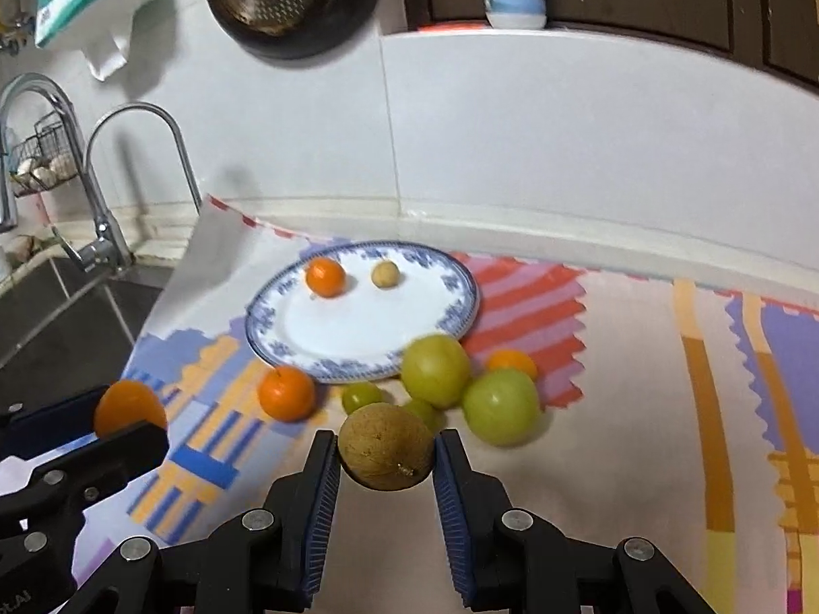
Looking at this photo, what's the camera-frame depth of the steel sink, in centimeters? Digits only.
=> 50.9
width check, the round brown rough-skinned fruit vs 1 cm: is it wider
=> Yes
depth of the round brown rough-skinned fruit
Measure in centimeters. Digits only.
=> 10.7
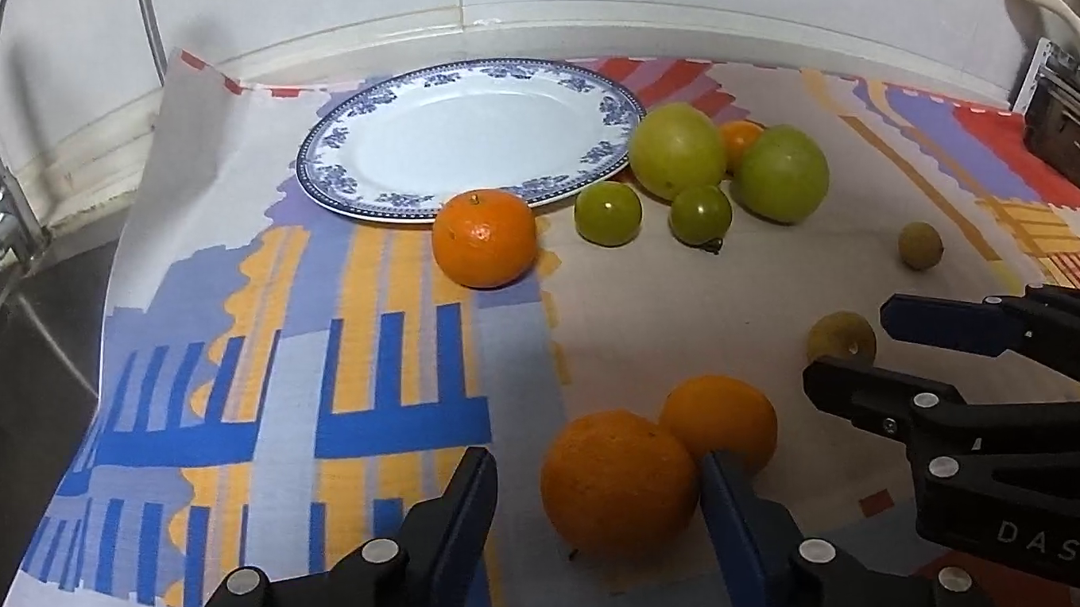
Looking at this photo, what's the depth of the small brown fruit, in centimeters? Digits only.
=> 15.8
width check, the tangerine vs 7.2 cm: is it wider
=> No
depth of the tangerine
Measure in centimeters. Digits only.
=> 17.4
